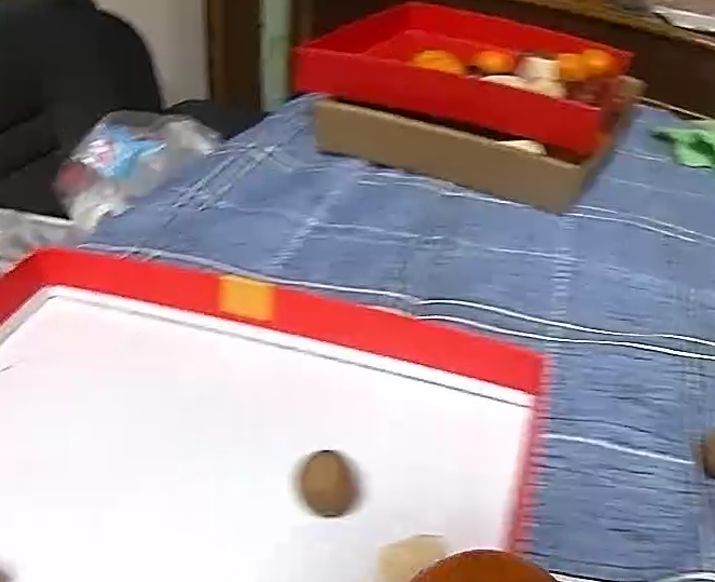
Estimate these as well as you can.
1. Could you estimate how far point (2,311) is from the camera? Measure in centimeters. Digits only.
30.3
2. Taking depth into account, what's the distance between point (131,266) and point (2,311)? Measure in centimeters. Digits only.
7.1
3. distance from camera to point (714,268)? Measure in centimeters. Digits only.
39.1
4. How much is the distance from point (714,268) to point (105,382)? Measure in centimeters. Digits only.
36.5
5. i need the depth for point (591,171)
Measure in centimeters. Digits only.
46.1
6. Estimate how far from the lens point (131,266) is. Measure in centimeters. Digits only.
31.7
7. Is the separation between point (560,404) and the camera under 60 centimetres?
yes
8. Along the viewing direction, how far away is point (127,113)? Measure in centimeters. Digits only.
97.2
